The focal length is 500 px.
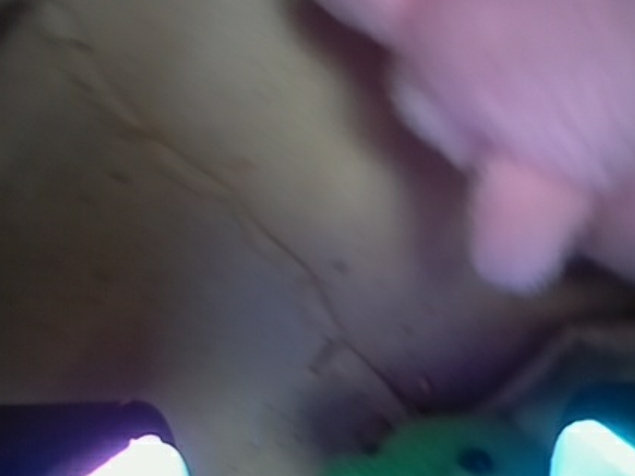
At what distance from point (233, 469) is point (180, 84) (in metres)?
0.072

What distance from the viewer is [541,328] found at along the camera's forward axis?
3.64 inches

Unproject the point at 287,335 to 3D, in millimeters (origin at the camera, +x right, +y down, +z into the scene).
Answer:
(-6, 18, 94)

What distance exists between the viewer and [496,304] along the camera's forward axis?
0.093m

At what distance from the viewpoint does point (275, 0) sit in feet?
0.276

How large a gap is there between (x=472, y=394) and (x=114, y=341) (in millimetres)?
68

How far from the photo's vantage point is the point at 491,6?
0.177 feet

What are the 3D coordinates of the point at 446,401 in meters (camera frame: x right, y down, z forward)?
(0.025, 0.032, 0.095)

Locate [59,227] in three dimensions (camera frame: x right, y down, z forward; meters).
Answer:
(-0.044, -0.002, 0.085)

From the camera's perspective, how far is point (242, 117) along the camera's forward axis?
87mm

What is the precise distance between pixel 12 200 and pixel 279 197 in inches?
1.76

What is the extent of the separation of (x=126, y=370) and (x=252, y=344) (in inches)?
0.90

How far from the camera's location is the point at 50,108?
83 millimetres

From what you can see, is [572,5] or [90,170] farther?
[90,170]

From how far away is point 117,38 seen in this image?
0.272ft

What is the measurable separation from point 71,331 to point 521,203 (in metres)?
0.077

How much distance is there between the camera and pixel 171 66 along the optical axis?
0.085 m

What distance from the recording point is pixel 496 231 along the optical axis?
0.063 metres

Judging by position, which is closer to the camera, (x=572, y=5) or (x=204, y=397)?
(x=572, y=5)

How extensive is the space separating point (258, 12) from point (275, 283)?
4.7 centimetres
